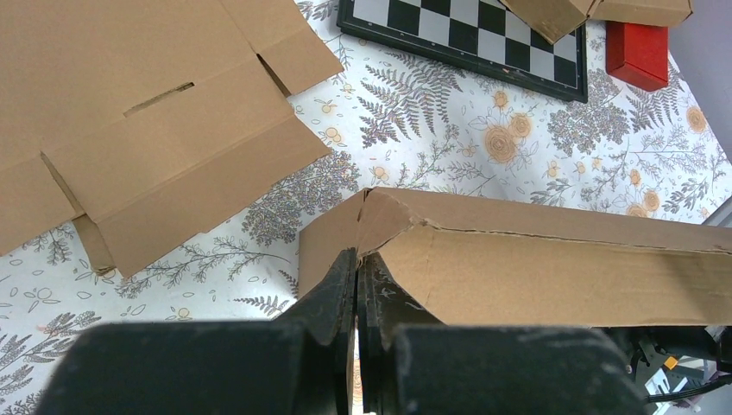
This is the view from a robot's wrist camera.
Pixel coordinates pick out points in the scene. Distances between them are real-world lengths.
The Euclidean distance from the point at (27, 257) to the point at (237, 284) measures 14.8 cm.
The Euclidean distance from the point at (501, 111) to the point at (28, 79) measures 43.6 cm.
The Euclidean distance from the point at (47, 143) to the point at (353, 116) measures 24.6 cm.
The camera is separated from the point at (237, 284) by 30.9 cm.
